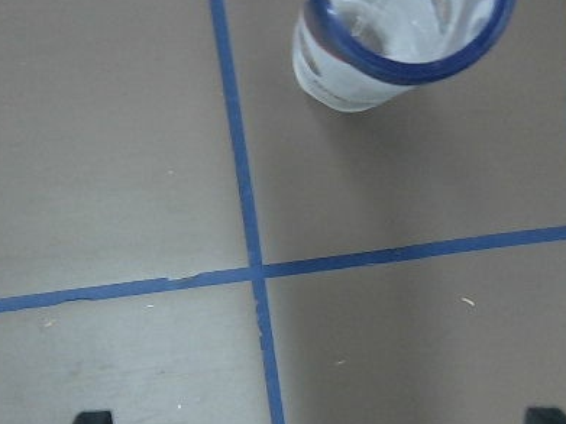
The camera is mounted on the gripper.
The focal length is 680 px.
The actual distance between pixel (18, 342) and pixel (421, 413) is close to twelve inches.
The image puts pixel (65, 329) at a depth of nineteen inches.
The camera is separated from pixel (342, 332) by nineteen inches.
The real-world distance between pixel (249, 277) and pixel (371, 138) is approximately five inches.
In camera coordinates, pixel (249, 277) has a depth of nineteen inches.
